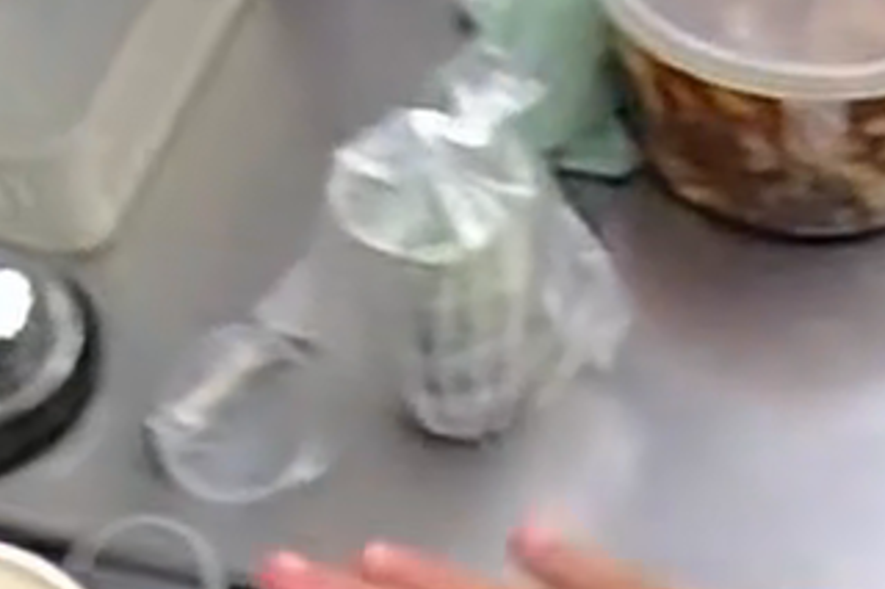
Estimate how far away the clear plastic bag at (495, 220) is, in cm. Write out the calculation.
Edges: (391, 109), (524, 417)
Physical span ≈ 9.7 cm
Span in pixels = √((524 - 391)² + (417 - 109)²) = 335 px
Focal length ≈ 2200 px
Distance from the camera = focal length · physical span / span in pixels = 2200 · 9.7 / 335 = 63.7 cm
